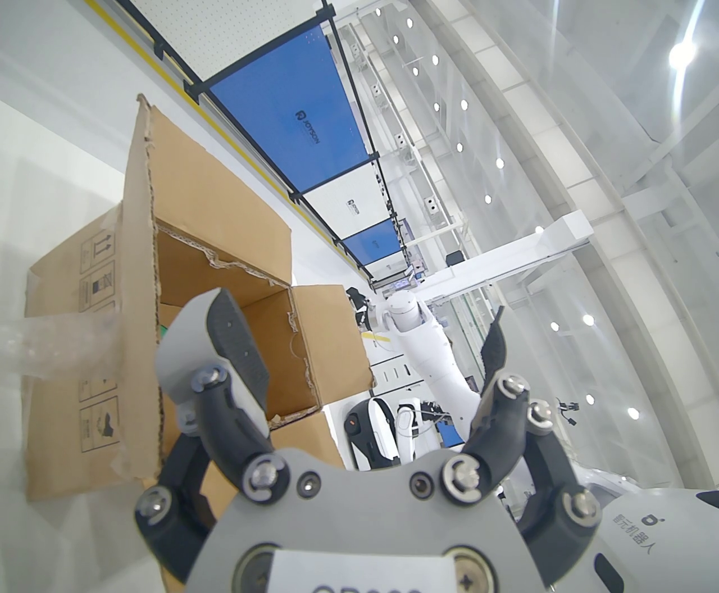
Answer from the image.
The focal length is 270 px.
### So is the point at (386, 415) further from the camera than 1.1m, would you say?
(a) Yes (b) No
a

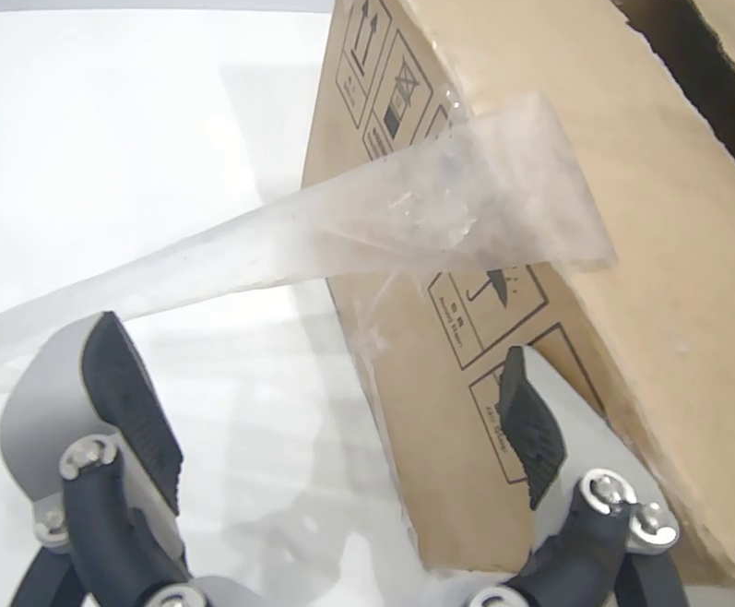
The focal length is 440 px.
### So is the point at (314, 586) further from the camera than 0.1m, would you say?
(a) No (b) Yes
b

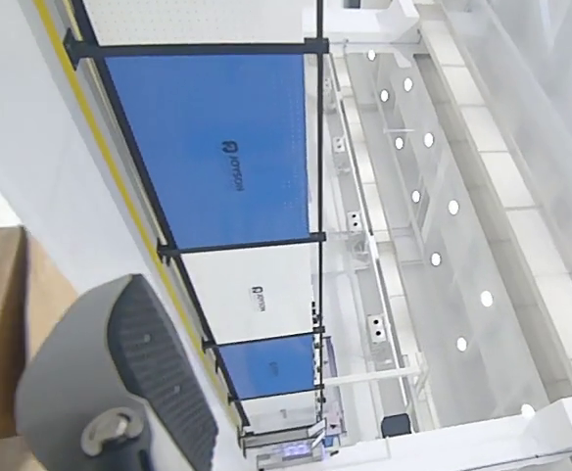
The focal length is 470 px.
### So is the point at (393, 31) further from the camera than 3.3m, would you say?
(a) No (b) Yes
b

